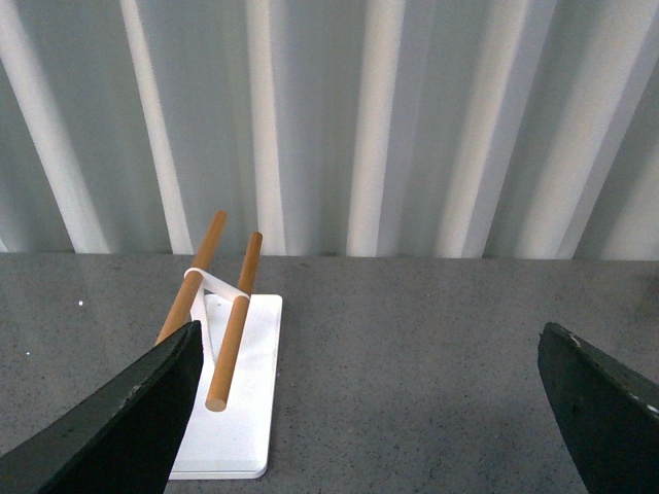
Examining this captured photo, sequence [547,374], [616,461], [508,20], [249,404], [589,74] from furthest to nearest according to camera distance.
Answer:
[589,74] > [508,20] > [249,404] > [547,374] > [616,461]

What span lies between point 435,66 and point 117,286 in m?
0.54

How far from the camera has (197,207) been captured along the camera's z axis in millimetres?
630

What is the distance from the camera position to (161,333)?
302 millimetres

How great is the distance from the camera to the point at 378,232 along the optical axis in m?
0.66

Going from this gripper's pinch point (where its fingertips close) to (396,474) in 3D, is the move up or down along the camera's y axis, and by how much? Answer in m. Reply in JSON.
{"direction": "down", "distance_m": 0.178}

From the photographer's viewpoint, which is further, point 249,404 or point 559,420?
point 249,404

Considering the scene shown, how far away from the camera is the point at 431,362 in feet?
1.59

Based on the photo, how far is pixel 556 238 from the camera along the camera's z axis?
0.68 m

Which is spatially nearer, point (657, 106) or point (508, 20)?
point (508, 20)

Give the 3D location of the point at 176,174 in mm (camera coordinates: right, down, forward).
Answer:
(-216, -112, 581)

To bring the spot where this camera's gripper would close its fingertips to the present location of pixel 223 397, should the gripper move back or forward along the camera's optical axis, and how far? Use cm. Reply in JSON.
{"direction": "forward", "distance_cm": 18.7}

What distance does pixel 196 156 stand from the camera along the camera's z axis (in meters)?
0.59

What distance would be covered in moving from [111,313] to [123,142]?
252mm

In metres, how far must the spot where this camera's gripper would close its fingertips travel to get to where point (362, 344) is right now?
0.41

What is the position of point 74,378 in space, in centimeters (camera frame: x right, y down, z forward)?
(-27.7, 13.6, 44.3)

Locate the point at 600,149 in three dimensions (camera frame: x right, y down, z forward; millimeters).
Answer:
(393, -150, 588)

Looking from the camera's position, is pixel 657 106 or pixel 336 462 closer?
pixel 336 462

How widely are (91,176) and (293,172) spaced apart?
11.81 inches

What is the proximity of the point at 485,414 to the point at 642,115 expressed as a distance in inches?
20.04

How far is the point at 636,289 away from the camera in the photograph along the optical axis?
64.0 centimetres

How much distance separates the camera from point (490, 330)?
539 mm

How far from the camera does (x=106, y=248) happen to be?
662mm

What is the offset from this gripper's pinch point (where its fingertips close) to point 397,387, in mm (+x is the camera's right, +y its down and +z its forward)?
(67, 126, 350)

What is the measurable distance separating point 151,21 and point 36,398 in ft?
1.43

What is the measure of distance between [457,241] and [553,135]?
8.25 inches

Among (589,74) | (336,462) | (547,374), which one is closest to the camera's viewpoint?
(547,374)
